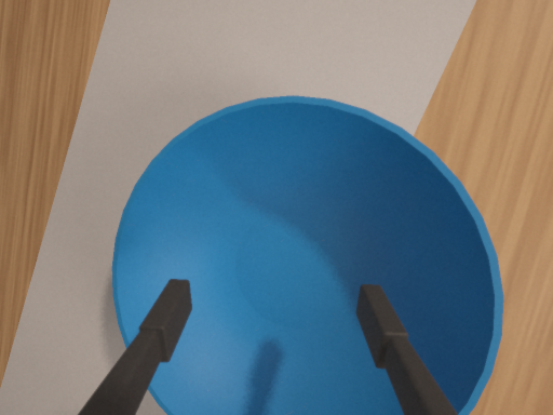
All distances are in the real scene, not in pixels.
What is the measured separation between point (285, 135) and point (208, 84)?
0.254 ft

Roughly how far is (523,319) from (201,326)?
18.4cm

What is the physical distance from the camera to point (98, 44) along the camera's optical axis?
0.641 ft

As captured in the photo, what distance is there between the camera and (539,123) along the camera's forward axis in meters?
0.14

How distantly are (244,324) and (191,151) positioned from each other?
115 millimetres

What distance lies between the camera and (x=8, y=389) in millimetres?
235

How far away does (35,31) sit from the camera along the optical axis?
208 mm

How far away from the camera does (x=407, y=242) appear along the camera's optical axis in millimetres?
139

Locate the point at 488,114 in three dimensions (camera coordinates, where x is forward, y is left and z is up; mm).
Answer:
(143, -114, 50)

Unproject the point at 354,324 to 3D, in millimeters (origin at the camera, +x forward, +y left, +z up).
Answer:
(160, -47, -70)

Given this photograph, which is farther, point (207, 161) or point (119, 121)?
point (119, 121)

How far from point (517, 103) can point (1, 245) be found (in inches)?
15.09

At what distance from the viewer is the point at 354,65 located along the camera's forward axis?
157 millimetres

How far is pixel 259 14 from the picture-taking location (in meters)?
0.17

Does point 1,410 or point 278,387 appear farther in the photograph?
point 1,410

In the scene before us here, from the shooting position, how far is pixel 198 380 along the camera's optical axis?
0.15 m

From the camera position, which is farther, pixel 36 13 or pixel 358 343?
pixel 36 13
